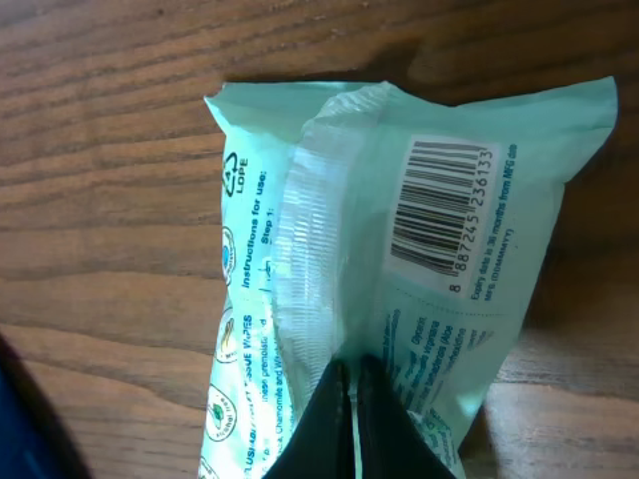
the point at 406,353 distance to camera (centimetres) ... 9.5
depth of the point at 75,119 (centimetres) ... 13.0
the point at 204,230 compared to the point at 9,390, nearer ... point at 204,230
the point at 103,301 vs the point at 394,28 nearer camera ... point at 394,28
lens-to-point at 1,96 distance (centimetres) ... 13.8
